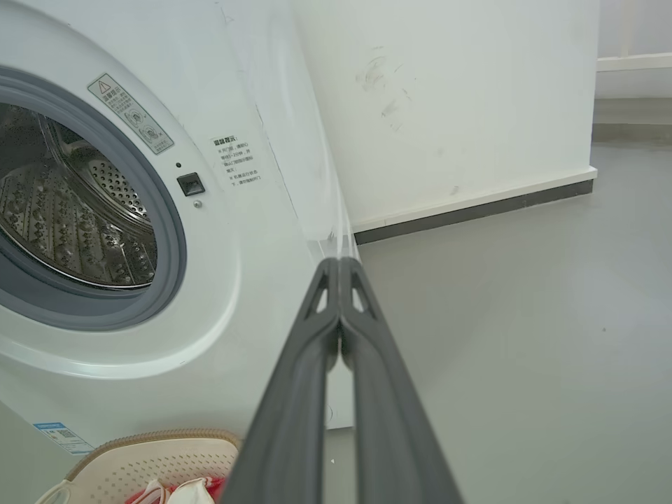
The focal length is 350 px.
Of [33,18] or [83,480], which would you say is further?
[83,480]

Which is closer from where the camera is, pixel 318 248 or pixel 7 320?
pixel 318 248

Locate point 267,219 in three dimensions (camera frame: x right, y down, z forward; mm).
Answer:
(-72, -35, 364)

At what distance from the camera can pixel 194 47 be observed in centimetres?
27.8

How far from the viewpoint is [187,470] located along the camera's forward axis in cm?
55.0

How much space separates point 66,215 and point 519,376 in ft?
3.027

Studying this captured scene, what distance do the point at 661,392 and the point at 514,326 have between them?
0.781ft

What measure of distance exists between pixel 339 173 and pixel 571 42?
0.629 meters

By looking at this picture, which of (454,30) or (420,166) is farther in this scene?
(420,166)

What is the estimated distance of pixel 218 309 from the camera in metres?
0.460

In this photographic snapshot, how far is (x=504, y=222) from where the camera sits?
982mm

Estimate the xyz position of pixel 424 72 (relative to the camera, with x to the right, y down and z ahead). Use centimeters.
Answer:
(21.2, -43.0, 82.4)

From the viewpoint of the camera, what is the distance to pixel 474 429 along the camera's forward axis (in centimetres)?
55.2

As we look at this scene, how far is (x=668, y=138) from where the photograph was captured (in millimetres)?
1091

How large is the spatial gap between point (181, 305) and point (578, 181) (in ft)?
3.411

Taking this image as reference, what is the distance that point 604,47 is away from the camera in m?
1.210

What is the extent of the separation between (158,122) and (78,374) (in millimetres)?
429

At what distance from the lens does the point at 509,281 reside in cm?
79.6

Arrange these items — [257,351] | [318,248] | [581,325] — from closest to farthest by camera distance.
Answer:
1. [318,248]
2. [257,351]
3. [581,325]

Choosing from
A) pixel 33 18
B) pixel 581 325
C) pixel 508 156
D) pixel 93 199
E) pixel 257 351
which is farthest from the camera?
pixel 508 156

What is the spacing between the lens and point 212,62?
0.931ft

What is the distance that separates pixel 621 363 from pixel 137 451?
799 mm

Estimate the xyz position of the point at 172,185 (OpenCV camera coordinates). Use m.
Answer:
(-0.173, -0.071, 0.366)
